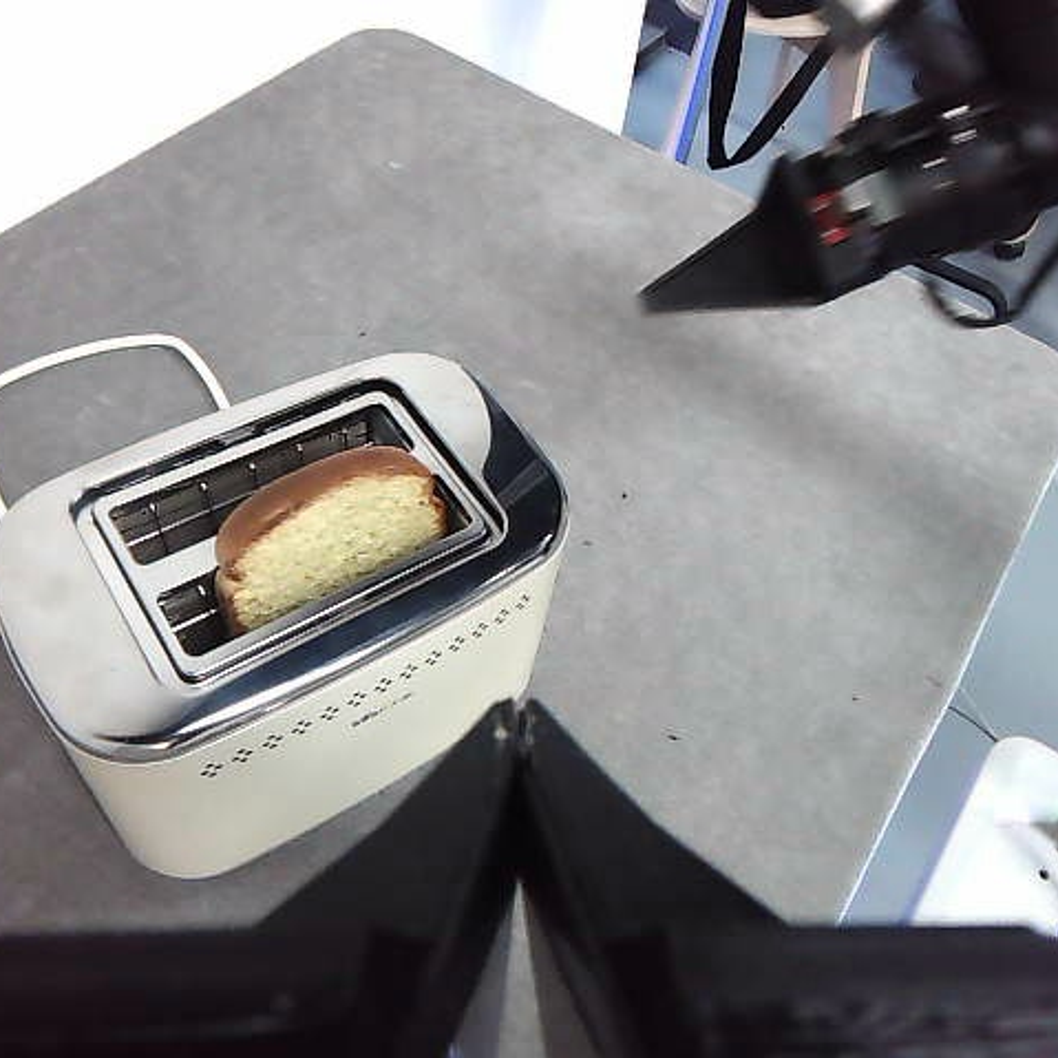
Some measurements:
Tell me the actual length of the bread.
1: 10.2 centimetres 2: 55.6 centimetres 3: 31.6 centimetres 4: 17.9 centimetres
1
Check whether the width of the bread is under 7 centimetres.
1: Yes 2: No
1
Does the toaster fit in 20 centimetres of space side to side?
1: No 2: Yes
1
